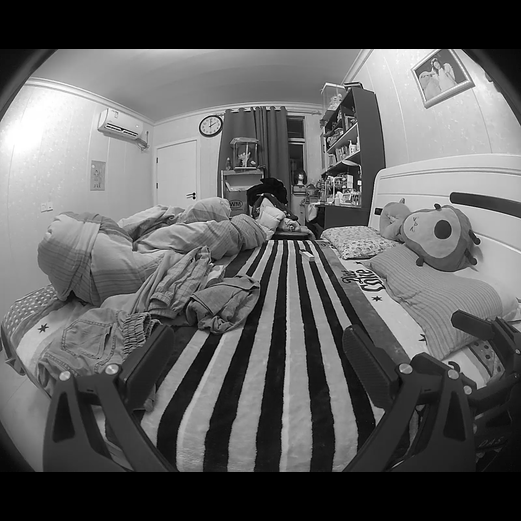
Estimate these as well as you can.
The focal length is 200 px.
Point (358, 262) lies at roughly 91 centimetres from the camera.
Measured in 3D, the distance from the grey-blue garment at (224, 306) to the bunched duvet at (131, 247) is 39 centimetres.
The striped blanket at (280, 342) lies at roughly 40 centimetres from the camera.
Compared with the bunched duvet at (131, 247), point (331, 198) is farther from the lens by 113 centimetres.
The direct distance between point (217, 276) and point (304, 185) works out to 283 centimetres.
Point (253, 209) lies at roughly 228 centimetres from the camera.
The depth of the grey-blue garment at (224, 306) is 47 centimetres.
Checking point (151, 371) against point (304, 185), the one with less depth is point (151, 371).
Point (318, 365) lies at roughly 33 centimetres from the camera.
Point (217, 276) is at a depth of 59 centimetres.
